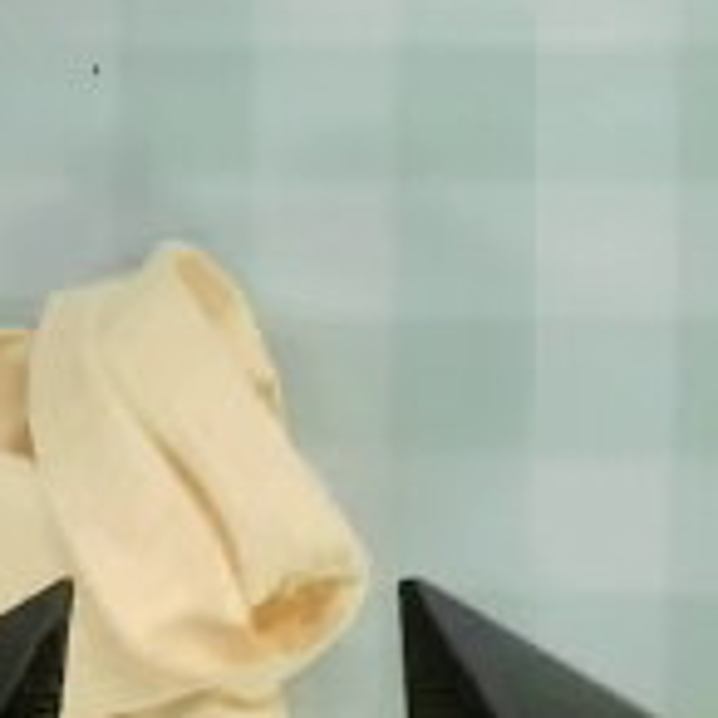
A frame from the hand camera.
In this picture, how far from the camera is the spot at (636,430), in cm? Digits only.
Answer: 33.5
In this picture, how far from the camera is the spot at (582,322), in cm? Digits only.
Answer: 33.8
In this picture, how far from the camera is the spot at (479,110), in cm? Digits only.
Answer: 34.1
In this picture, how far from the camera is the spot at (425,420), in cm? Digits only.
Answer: 33.1
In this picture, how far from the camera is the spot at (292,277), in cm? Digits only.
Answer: 33.1
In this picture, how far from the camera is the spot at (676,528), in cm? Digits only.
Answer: 33.3
